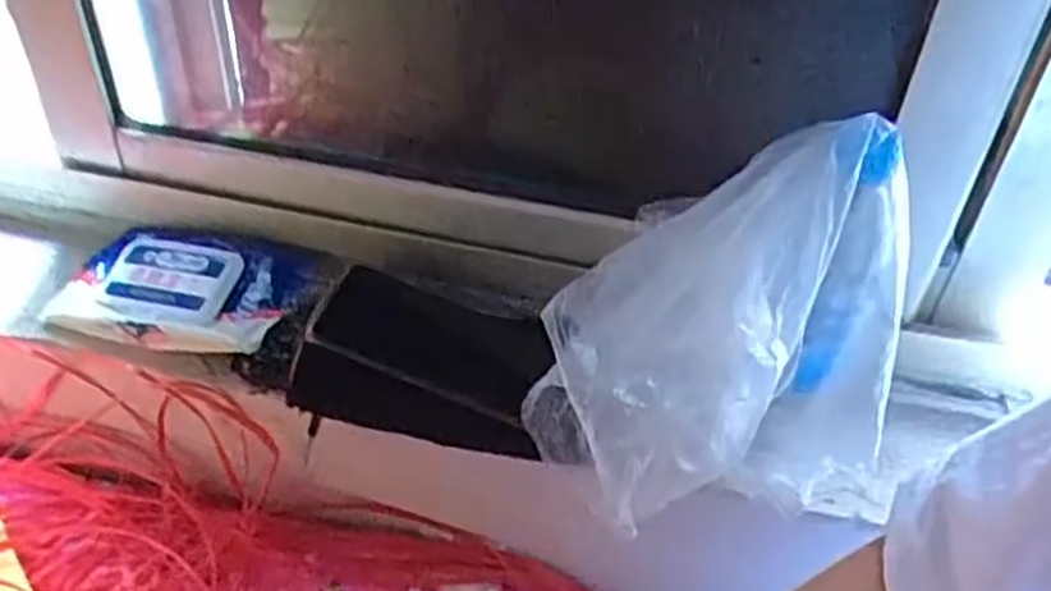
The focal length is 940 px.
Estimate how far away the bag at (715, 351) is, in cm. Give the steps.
Edges: (865, 114), (865, 519)
Real span ~ 20.9 cm
Span in pixels = 519 - 114 = 405 px
Depth = focal length * real span / span in pixels = 940 * 20.9 / 405 = 48.5 cm
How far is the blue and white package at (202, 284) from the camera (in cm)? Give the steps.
Edges: (40, 317), (329, 265)
Real span ~ 20.5 cm
Span in pixels = sqrt((329 - 40)**2 + (317 - 265)**2) = 294 px
Depth = focal length * real span / span in pixels = 940 * 20.5 / 294 = 65.5 cm
